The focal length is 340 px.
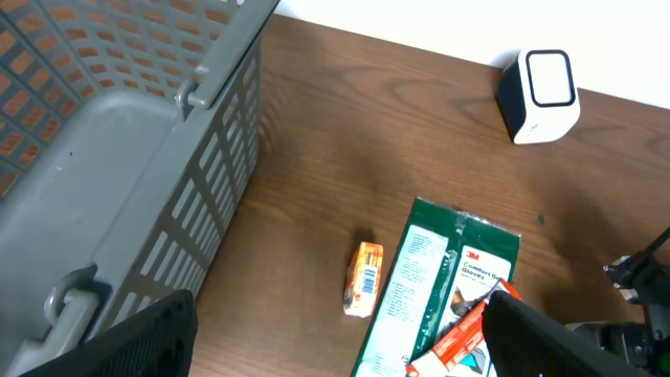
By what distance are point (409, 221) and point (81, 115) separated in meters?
0.45

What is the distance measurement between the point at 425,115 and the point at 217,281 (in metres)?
0.38

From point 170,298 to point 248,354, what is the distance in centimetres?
32.3

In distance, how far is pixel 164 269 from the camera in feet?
0.73

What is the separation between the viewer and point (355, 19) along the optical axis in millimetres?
561

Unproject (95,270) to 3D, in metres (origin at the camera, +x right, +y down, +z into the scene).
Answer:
(-0.109, 0.038, 0.153)

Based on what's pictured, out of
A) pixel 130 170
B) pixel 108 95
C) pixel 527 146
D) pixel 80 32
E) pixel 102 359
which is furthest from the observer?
pixel 527 146

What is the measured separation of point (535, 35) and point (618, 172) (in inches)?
9.76

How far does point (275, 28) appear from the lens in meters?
0.56

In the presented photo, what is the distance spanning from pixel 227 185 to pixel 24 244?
0.27 meters

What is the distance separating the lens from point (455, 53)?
579 mm

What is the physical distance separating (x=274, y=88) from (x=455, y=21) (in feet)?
0.98

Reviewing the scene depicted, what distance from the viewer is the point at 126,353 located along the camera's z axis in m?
0.07

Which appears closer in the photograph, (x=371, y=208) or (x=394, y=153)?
(x=371, y=208)

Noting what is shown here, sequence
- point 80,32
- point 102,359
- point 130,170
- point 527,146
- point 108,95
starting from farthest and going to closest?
point 527,146 → point 108,95 → point 130,170 → point 80,32 → point 102,359

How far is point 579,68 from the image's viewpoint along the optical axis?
555 mm

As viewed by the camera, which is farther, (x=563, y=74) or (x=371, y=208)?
(x=563, y=74)

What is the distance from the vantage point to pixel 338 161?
18.63 inches

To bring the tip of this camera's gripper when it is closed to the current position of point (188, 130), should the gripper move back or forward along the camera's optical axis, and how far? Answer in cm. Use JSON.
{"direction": "forward", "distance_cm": 9.3}

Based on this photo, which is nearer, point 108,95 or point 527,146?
point 108,95

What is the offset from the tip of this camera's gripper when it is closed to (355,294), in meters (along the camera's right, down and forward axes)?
(0.021, 0.077, 0.259)

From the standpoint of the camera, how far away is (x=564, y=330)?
0.07m

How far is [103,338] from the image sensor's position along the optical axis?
66 millimetres

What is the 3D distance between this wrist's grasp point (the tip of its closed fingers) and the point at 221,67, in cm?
16.3

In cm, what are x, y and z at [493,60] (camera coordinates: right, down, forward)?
(26.8, -21.7, 57.4)

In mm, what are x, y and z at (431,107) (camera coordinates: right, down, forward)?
(149, -126, 530)

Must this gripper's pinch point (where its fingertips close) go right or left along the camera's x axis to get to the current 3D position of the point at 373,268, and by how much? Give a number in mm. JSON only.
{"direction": "right", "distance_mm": 41}
